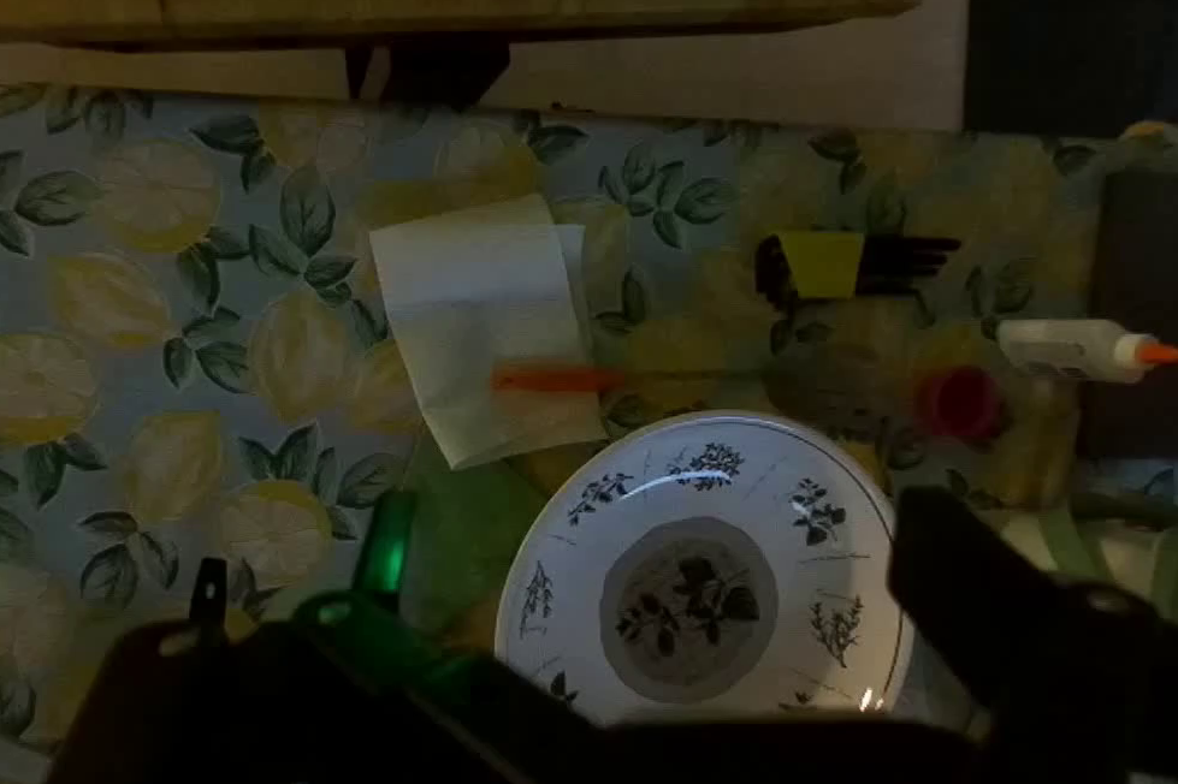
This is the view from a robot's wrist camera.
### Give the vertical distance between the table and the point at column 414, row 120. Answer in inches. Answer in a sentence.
Its height is 0.0 inches.

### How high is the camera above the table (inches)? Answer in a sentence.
The camera is at 24.6 inches.

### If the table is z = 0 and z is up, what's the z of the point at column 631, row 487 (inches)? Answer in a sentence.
Its height is 0.7 inches.

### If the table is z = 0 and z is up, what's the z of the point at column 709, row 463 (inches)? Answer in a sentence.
Its height is 1.0 inches.

